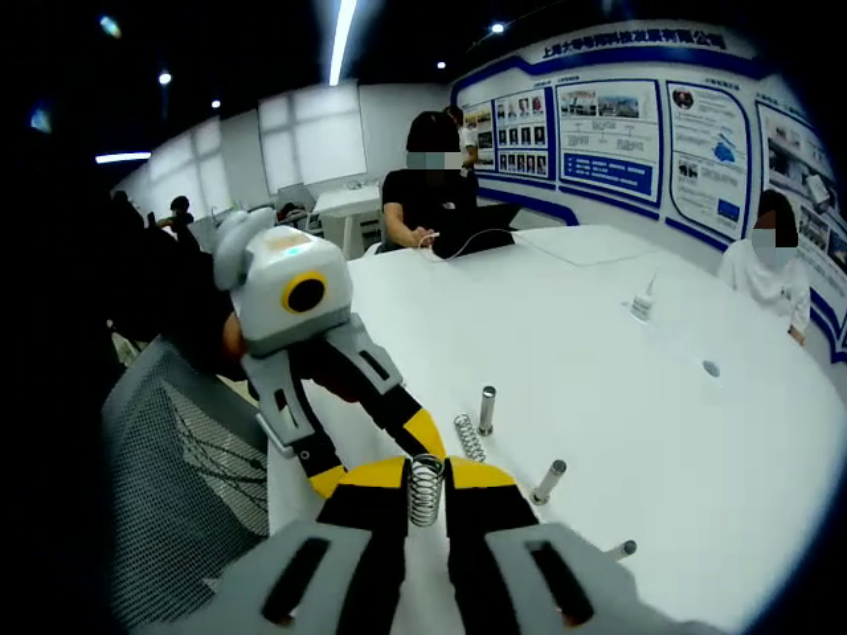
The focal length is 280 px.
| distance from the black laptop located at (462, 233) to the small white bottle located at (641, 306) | 43.5 cm |
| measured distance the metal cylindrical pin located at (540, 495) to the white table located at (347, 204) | 208.4 cm |
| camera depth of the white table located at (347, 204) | 185.4 cm |
